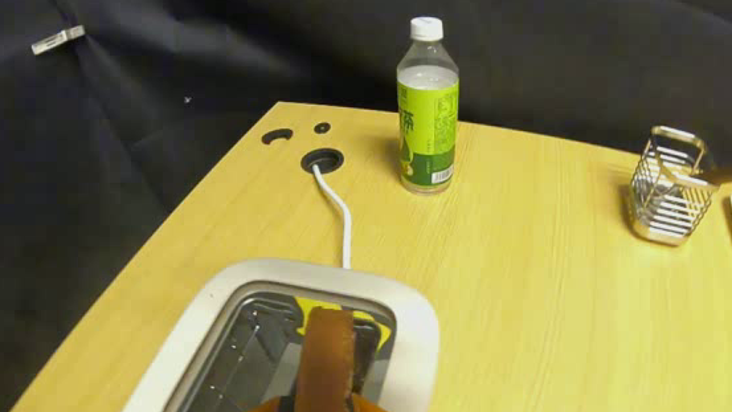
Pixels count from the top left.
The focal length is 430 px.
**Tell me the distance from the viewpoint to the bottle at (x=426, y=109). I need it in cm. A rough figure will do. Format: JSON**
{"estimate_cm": 42}

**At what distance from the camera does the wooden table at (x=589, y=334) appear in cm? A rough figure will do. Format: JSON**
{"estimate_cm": 33}

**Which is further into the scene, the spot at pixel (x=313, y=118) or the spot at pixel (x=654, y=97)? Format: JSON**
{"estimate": "spot at pixel (x=313, y=118)"}

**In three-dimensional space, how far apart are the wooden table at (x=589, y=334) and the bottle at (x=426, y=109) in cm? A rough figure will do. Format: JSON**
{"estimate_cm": 29}

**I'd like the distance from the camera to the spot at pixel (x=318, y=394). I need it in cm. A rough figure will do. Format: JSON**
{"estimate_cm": 12}

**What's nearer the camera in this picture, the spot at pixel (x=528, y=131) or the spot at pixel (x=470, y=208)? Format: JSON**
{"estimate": "spot at pixel (x=470, y=208)"}

